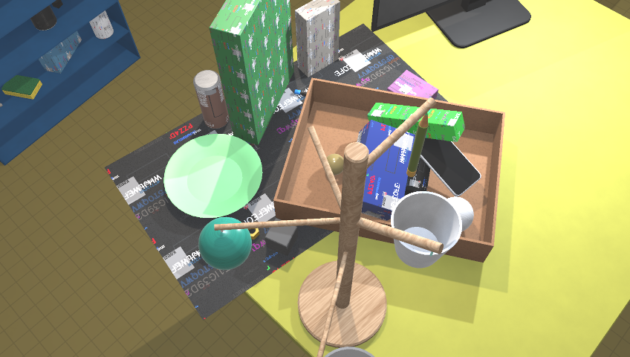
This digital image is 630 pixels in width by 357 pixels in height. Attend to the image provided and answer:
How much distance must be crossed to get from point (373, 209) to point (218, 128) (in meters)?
0.397

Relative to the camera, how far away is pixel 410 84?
1.256m

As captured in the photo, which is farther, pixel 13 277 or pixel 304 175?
pixel 13 277

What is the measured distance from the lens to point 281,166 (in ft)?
3.882

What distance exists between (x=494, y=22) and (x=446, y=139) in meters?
0.456

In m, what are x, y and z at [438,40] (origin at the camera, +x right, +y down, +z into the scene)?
(0.292, -0.325, 1.359)

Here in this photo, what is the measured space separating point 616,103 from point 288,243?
0.790 metres

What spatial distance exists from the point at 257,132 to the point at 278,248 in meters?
0.255

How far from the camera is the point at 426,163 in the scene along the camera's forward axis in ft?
3.648

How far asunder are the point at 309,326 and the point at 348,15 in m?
0.771

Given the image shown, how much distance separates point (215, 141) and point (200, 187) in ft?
0.343

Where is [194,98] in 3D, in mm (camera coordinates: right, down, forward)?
(-445, -294, 2124)

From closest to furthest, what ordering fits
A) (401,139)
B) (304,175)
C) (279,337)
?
(401,139) < (304,175) < (279,337)

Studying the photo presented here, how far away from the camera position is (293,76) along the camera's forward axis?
130.6cm

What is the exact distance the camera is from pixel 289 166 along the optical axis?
112.4 centimetres

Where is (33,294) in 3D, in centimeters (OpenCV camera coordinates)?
(-85.1, 35.0, 174.5)

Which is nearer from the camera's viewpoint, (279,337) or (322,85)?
(322,85)

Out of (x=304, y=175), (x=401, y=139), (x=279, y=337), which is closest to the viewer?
(x=401, y=139)

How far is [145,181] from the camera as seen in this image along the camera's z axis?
116.8 centimetres

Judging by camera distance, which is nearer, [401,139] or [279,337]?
[401,139]

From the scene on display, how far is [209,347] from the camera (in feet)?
5.439

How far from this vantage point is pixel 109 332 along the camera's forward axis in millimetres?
1684

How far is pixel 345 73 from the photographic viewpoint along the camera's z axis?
1310 mm
